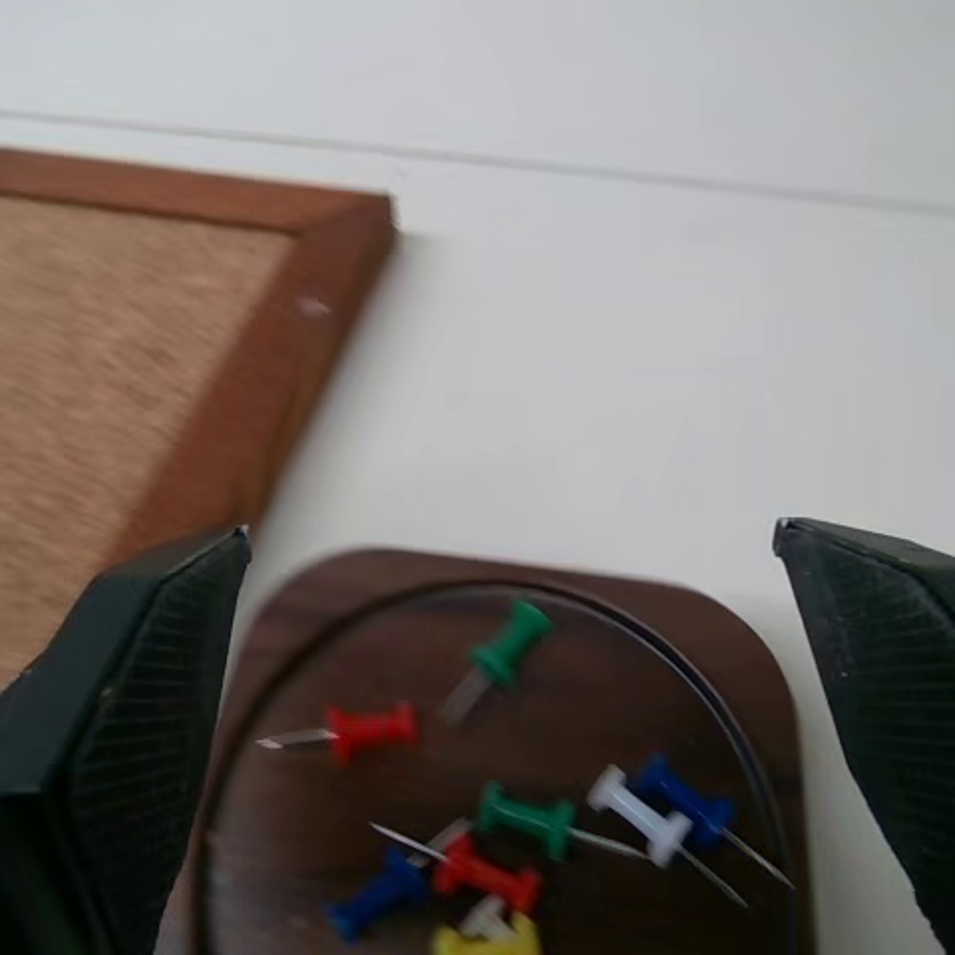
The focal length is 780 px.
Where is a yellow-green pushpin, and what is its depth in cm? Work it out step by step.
Location: (496, 661)
Endpoints: (445, 720), (542, 614)
Size in the image = √((542 - 445)² + (720 - 614)²) = 144 px
Actual size ≈ 2.4 cm
Distance = focal length × actual size / size in the image = 780 × 2.4 / 144 = 13.0 cm
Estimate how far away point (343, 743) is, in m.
0.124
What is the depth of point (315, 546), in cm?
15.3
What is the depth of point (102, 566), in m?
0.144
